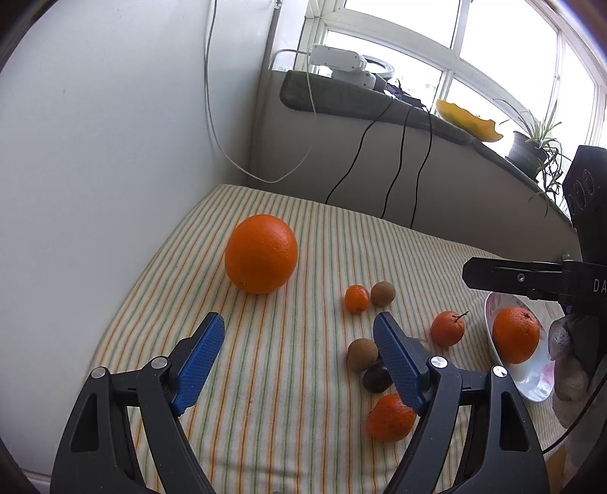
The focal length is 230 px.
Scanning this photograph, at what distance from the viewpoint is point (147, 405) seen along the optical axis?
44mm

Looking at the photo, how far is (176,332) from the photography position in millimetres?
162

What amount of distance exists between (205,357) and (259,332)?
105 millimetres

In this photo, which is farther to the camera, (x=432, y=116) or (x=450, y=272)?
(x=432, y=116)

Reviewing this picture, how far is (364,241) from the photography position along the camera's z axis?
298 millimetres

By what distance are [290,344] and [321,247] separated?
0.128 metres

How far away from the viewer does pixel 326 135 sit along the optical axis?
42.0cm

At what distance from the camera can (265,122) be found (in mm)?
428

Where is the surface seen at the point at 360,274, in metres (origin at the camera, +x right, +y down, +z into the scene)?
(0.070, 0.025, 0.256)

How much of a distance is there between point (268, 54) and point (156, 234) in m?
0.403

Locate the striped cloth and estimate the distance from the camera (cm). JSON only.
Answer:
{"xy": [304, 365], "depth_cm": 16.5}

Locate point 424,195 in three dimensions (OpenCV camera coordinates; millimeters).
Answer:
(291, -131, 473)

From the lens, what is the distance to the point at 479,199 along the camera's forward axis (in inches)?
17.61

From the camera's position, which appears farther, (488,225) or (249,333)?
(488,225)

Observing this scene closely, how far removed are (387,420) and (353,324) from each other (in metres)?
0.100

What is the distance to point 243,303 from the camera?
0.655ft

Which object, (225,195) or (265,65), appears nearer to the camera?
(225,195)

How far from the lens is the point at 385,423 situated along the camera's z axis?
114 mm
